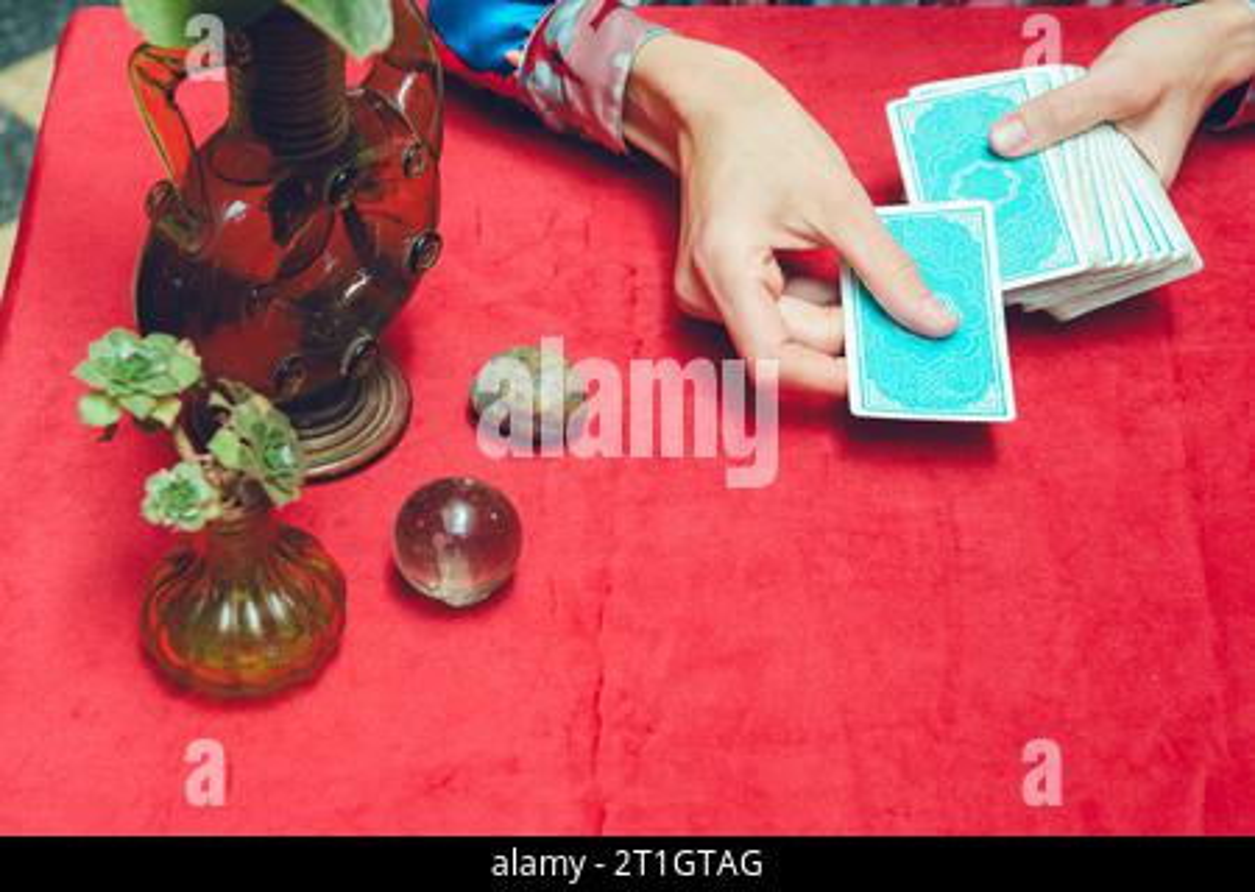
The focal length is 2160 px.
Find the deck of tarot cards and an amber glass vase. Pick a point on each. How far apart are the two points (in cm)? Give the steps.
Deck of tarot cards: at (1044, 196), depth ~ 115.0 cm
Amber glass vase: at (244, 609), depth ~ 96.6 cm
Difference in the image plane ~ 44.3 cm
Depth difference = 115.0 - 96.6 = 18.4 cm
Straight-line distance = sqrt(difference in the image plane**2 + depth difference**2) = sqrt(44.3**2 + 18.4**2) = 48.0 cm
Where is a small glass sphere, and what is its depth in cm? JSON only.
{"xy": [458, 542], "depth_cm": 99.3}
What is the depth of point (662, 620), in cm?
103.3
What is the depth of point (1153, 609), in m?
1.048
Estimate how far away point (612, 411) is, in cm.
109.9
